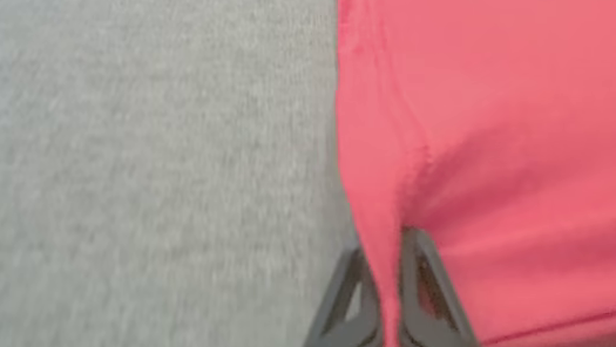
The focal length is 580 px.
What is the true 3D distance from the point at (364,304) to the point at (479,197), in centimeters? They're about 5.3cm apart.
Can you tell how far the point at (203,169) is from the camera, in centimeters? That's 15.4cm.
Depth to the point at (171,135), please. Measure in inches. 6.5in.
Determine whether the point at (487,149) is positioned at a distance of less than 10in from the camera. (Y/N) Y.
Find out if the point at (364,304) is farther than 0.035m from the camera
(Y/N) Y.
